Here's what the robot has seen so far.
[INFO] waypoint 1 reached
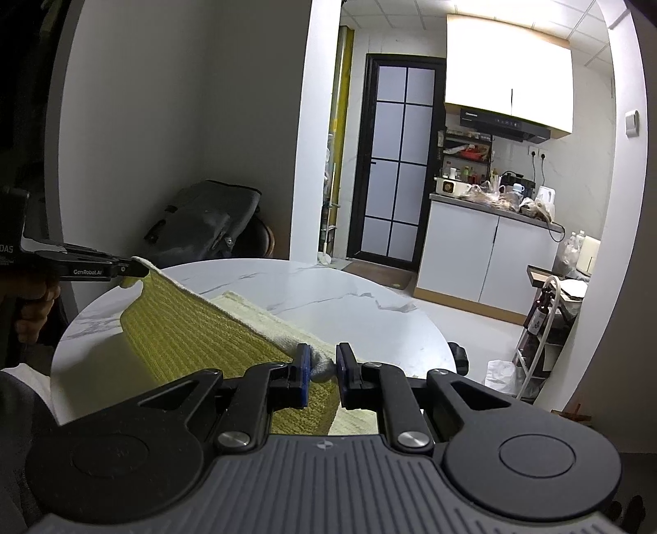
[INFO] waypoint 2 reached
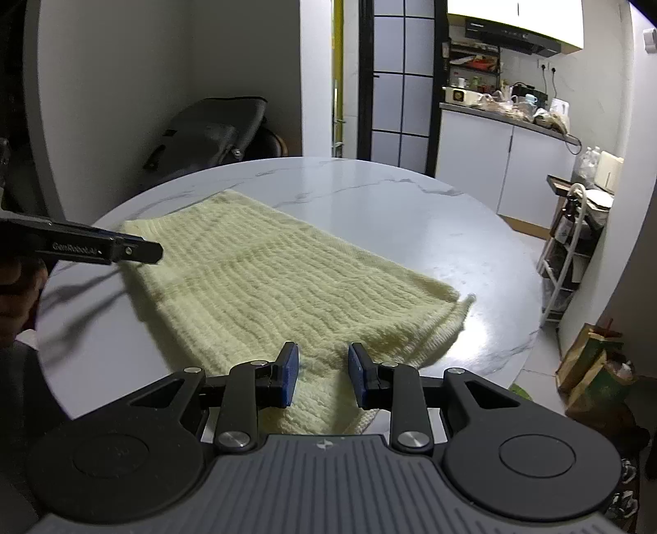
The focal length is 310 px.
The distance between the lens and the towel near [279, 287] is 22.2 centimeters.
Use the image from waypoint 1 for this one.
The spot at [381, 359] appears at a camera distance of 37.2 centimeters.
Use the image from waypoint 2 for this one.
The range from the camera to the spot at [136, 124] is 76.4 centimeters.
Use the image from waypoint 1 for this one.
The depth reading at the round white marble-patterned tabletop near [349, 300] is 52.1 centimeters.
